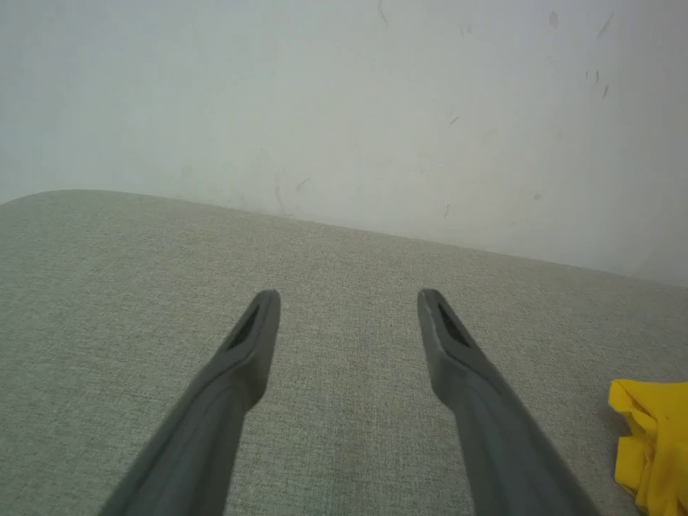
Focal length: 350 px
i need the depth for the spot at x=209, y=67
~18.7in

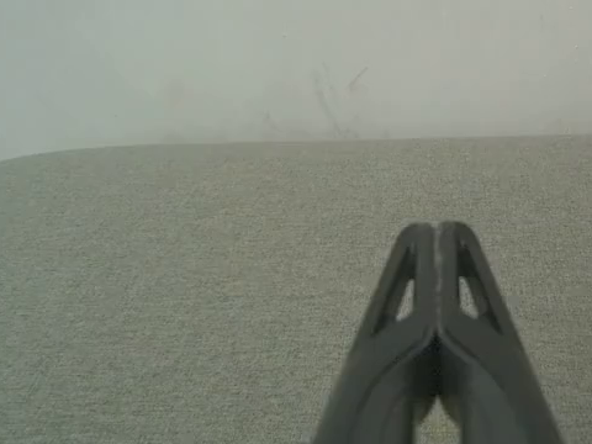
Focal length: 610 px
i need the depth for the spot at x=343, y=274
~13.0in

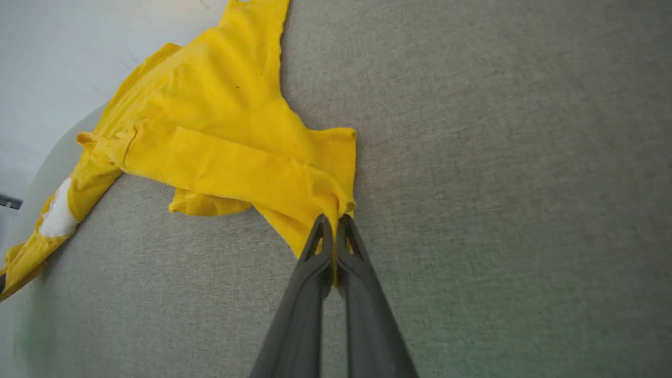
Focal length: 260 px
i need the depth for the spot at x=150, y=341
~6.9in

